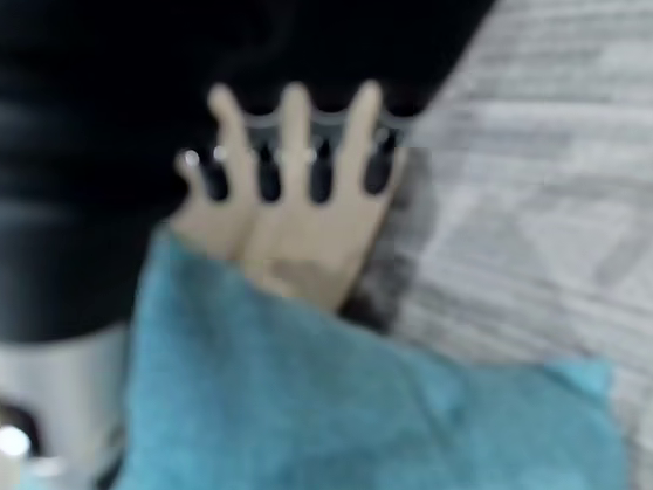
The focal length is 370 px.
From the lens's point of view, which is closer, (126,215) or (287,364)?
(126,215)

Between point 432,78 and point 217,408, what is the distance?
122mm

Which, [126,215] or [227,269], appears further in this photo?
[227,269]

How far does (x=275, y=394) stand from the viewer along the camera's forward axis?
0.14 meters

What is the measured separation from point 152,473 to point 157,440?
0.033ft

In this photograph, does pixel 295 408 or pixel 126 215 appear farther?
pixel 295 408

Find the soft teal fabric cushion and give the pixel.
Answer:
[331,427]

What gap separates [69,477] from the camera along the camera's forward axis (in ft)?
0.34

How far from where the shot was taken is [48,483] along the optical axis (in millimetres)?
105

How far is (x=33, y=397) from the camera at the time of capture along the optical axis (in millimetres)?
92

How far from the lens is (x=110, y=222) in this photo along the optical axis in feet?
0.22

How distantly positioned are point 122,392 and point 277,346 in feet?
0.21

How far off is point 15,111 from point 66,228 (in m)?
0.03

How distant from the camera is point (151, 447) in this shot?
11.9 centimetres

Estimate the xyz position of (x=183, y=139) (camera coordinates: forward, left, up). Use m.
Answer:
(0.066, 0.026, 0.019)

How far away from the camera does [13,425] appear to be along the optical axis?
9.5 cm

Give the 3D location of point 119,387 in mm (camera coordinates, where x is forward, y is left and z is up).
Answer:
(103, 61, -42)

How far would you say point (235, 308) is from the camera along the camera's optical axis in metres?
0.16
